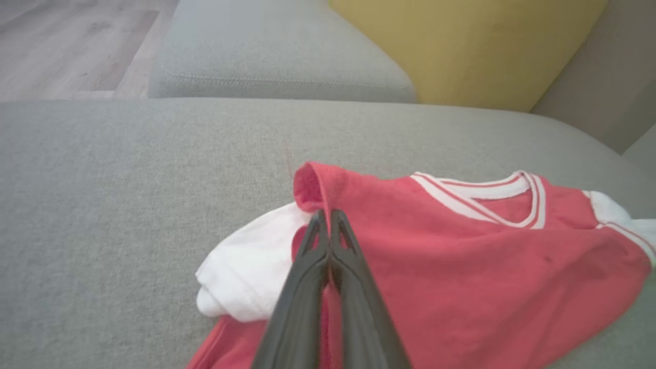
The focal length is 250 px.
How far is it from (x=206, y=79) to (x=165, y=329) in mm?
418

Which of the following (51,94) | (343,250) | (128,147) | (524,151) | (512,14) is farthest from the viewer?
(51,94)

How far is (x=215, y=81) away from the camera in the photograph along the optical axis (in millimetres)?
425

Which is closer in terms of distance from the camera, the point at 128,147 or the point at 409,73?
the point at 128,147

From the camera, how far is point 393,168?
245 mm

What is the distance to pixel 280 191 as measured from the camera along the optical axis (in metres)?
0.200

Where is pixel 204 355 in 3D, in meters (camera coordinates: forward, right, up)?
(0.116, -0.058, -0.076)

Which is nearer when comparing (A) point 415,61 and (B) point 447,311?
(B) point 447,311

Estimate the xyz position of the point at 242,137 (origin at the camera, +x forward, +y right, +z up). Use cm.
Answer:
(24.7, -8.4, 5.8)

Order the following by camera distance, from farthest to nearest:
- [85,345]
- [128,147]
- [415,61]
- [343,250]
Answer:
[415,61] > [128,147] > [85,345] > [343,250]

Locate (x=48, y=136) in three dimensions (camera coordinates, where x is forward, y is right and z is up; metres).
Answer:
(0.210, -0.250, 0.053)

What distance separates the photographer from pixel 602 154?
408 mm

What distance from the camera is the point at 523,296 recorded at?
14.3 centimetres

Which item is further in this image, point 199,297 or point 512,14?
point 512,14

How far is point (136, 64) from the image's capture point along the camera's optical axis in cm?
109.4

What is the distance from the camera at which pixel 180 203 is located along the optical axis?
0.586 feet

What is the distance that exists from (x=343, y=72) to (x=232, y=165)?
1.267 feet

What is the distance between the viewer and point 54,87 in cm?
87.0

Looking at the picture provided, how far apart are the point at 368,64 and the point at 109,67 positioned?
46.41 inches

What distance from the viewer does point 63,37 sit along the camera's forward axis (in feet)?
3.842

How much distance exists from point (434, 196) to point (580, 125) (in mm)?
670

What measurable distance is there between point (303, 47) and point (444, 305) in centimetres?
54.3

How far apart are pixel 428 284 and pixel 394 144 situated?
18.3cm
